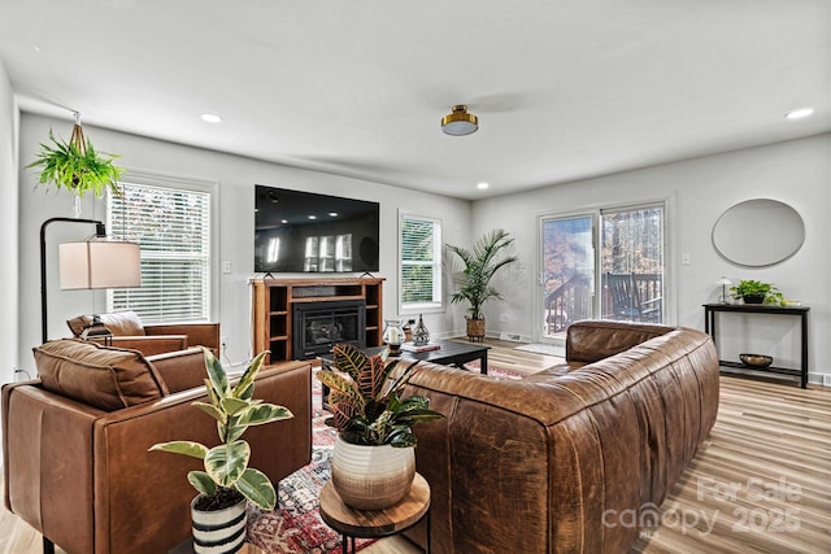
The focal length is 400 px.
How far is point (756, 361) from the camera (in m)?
3.908
